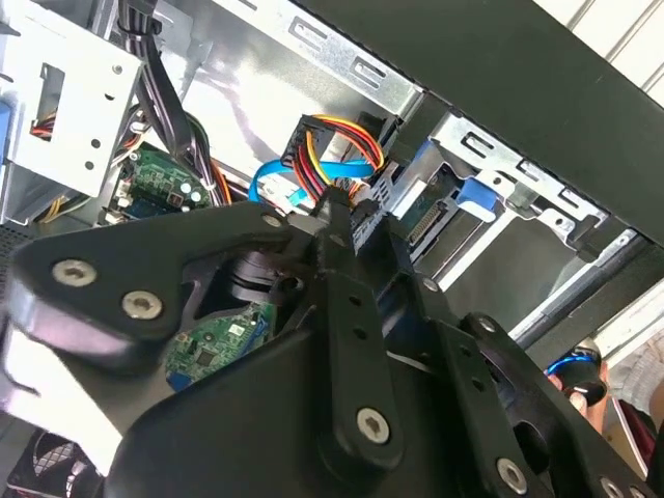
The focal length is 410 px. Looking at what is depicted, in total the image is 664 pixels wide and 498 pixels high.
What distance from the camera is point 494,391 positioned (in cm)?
8.4

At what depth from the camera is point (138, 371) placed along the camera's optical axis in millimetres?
66

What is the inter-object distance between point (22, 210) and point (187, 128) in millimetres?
84

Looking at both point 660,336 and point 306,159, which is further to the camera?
point 660,336

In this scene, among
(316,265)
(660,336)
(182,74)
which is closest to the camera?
(316,265)

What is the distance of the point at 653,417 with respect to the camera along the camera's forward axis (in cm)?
68.0

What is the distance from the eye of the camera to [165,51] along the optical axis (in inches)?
9.14

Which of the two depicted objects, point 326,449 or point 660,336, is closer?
point 326,449

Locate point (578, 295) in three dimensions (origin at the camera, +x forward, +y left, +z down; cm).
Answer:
(18.4, -11.2, 2.2)

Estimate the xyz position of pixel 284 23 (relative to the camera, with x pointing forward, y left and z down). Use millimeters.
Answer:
(127, 14, -69)

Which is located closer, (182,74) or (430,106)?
(430,106)

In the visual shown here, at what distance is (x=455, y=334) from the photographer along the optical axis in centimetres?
9.7

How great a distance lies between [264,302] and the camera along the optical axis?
0.353ft

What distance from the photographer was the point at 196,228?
3.63 inches

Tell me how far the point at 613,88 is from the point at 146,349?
154mm

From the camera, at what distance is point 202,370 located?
43.9 centimetres

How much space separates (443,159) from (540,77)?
5.3 centimetres

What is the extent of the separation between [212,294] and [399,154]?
0.281 feet

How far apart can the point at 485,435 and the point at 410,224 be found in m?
0.127

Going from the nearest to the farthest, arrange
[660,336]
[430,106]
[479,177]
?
[430,106] < [479,177] < [660,336]

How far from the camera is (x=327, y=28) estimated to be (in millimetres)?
127

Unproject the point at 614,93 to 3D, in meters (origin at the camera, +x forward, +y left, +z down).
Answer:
(0.133, -0.093, -0.050)

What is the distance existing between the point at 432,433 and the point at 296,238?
0.205 feet
